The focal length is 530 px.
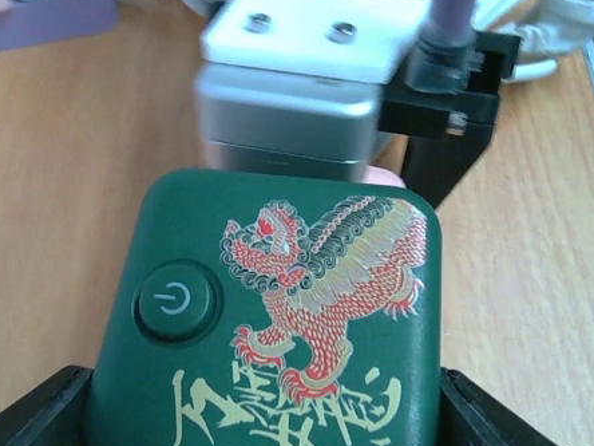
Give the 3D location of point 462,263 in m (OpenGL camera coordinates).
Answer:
(0.075, -0.018, -0.246)

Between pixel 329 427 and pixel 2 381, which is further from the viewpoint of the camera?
pixel 2 381

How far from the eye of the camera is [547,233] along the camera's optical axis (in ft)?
0.827

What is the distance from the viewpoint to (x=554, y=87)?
29.1 centimetres

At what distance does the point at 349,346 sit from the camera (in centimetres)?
8.1

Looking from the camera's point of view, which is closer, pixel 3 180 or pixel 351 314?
pixel 351 314

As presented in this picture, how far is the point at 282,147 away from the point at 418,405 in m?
0.065

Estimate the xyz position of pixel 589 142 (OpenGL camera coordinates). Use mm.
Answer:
(148, 41, -274)

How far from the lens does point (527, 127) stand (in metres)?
0.279

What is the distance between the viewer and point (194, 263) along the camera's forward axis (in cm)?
8.6

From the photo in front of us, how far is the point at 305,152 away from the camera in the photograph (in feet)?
0.397

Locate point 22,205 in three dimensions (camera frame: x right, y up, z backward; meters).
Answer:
(-0.144, 0.009, -0.264)

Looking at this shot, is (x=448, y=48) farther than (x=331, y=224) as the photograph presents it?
Yes

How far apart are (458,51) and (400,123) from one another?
0.019m

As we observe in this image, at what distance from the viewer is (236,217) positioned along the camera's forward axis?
0.091 m

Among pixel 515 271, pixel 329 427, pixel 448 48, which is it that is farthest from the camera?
pixel 515 271

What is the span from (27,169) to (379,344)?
0.255m

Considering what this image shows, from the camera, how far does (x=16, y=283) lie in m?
0.245

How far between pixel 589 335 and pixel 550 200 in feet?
0.215

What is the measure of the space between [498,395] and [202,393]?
0.176 m

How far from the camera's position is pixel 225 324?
8.3 centimetres

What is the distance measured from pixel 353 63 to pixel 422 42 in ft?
0.050

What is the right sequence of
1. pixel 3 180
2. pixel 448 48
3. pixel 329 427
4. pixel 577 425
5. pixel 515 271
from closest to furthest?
pixel 329 427 < pixel 448 48 < pixel 577 425 < pixel 515 271 < pixel 3 180
